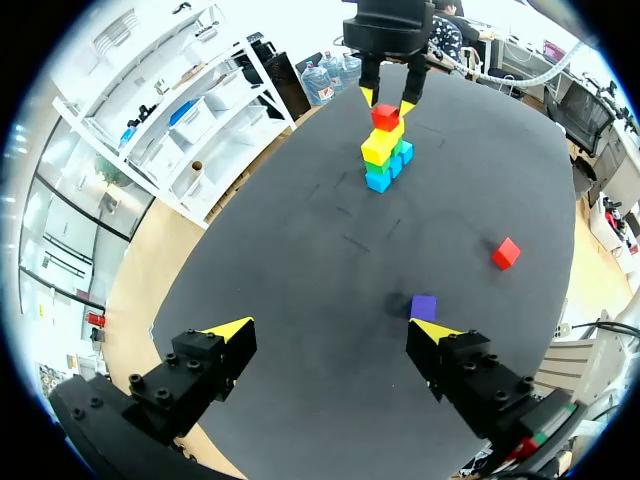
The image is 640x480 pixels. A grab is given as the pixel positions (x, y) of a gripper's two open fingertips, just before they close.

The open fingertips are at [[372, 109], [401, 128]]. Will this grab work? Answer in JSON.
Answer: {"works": false, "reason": "blocked"}

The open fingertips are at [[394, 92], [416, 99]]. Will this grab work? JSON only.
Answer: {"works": true}

